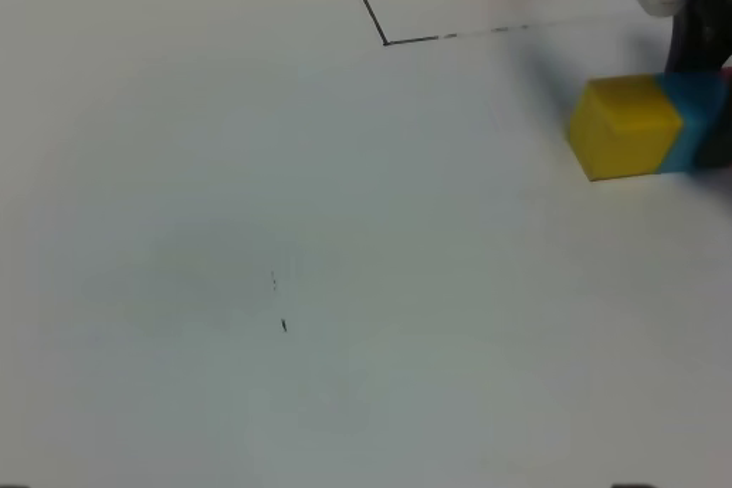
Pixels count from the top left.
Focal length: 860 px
With the gripper at the image centre, which of its sides is more likely to bump the yellow block seen at (624, 128), right or left?
right
Which side of the image, right or left, is nearer to the cyan-blue block seen at (697, 94)?
right
